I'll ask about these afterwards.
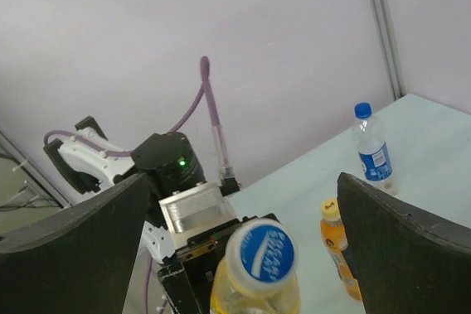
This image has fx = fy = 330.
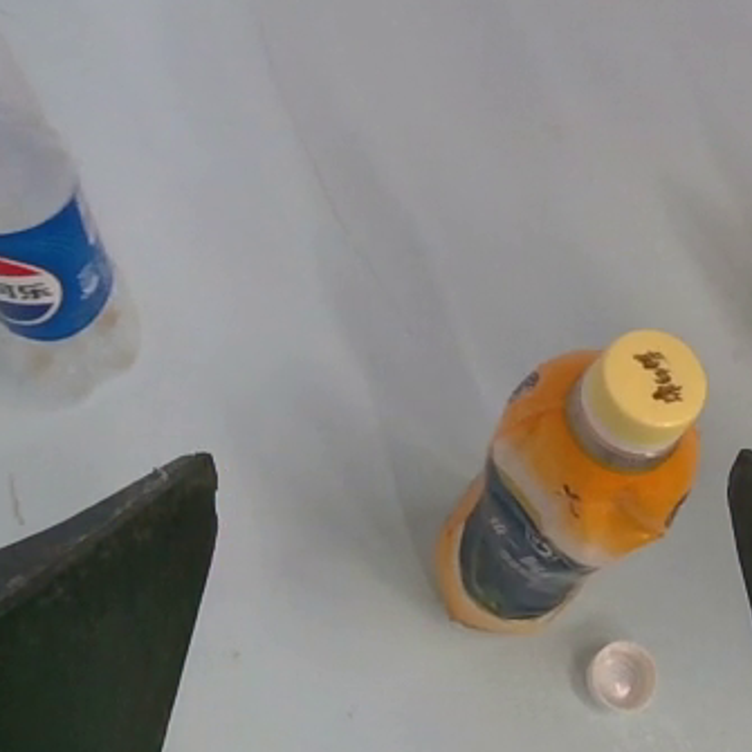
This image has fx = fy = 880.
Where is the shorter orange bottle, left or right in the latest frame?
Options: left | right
right
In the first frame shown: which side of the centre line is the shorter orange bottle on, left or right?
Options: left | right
right
